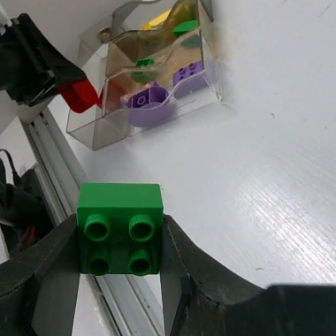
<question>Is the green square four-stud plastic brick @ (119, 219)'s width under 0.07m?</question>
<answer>yes</answer>
